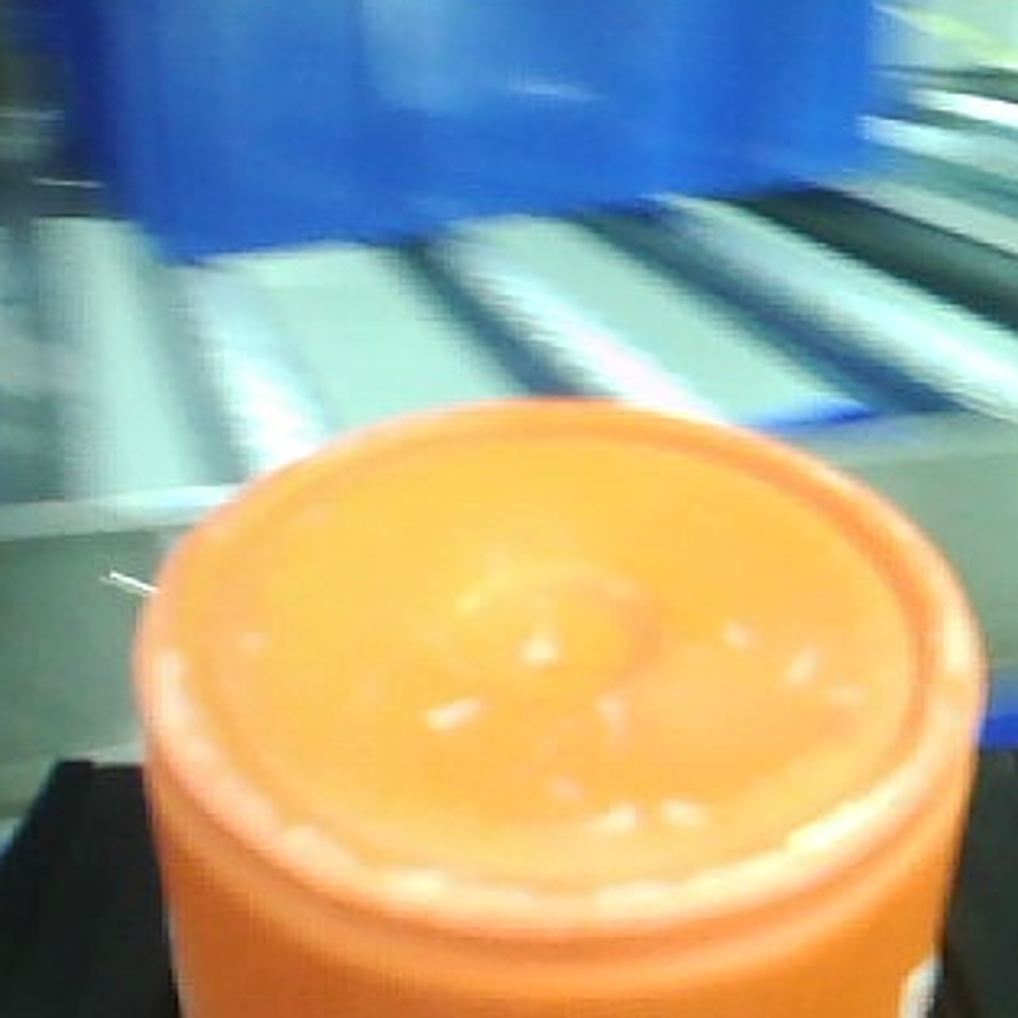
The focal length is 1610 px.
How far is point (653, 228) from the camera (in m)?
0.925
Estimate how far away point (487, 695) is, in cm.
8.4
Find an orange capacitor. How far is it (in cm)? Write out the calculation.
Location: (562, 805)
Opposite edges: (153, 826), (964, 826)
Apparent size = 964 - 153 = 811 px
True size ≈ 4.1 cm
Depth = focal length * true size / apparent size = 1610 * 4.1 / 811 = 8.1 cm
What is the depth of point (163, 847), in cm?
8.3
